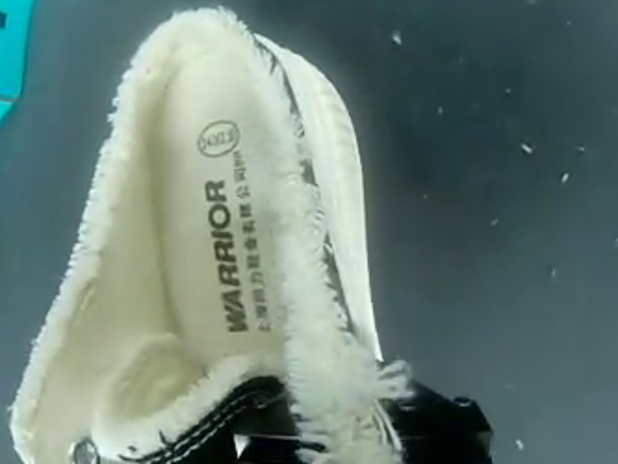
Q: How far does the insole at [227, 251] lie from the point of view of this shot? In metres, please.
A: 0.122 metres.
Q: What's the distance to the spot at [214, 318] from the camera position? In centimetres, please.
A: 12.1 centimetres.
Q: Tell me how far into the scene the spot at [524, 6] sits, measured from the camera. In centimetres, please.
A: 12.7 centimetres.
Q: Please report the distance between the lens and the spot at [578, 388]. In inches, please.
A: 4.9 inches.
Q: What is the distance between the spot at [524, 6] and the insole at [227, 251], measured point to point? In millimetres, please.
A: 153 millimetres.
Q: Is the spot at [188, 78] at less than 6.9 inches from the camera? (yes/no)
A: Yes.
